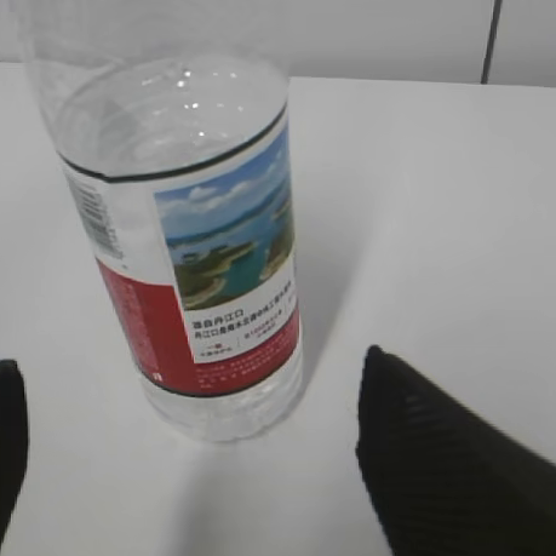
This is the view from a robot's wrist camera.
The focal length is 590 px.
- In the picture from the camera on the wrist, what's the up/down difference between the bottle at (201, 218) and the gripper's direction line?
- up by 24 mm
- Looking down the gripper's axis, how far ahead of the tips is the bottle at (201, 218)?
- 40 mm
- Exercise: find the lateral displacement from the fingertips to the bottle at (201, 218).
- right by 3 mm
